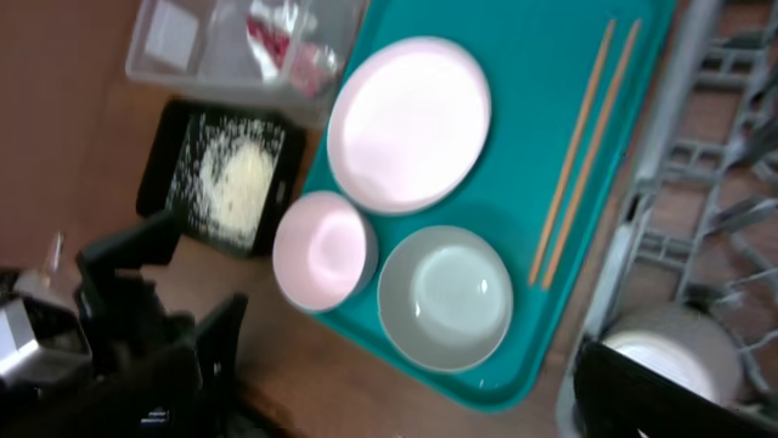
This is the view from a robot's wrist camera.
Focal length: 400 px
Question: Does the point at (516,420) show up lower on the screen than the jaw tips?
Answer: Yes.

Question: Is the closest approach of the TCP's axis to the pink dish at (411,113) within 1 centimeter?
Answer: No.

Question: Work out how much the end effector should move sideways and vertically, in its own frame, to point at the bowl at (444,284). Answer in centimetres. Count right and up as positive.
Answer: (5.5, -14.3)

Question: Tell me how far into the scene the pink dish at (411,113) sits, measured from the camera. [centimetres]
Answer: 42.1

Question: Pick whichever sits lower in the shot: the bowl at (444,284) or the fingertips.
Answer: The fingertips.

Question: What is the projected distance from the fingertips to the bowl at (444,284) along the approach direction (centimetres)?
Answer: 24.6

